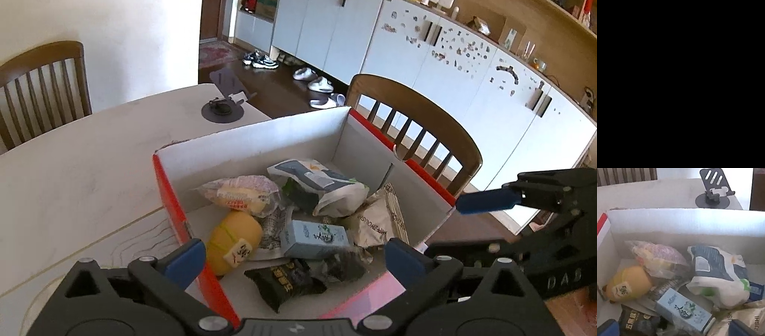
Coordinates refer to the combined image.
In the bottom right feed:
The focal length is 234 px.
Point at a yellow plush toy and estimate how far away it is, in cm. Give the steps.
Position in the image: (630, 285)
Edges: (622, 268), (632, 300)
Apparent span = √((632 − 622)² + (300 − 268)²) = 34 px
True span ≈ 4.8 cm
Distance = focal length × true span ÷ apparent span = 234 × 4.8 ÷ 34 = 33.0 cm
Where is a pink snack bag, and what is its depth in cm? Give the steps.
Position in the image: (658, 254)
Edges: (652, 277), (659, 244)
Apparent span = √((659 − 652)² + (277 − 244)²) = 34 px
True span ≈ 5.0 cm
Distance = focal length × true span ÷ apparent span = 234 × 5.0 ÷ 34 = 34.4 cm
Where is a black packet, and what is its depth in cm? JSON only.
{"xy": [639, 321], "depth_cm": 30.3}
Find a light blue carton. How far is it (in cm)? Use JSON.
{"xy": [685, 309], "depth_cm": 30.2}
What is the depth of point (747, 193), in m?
1.373
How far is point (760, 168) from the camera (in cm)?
225.7
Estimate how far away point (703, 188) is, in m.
0.587
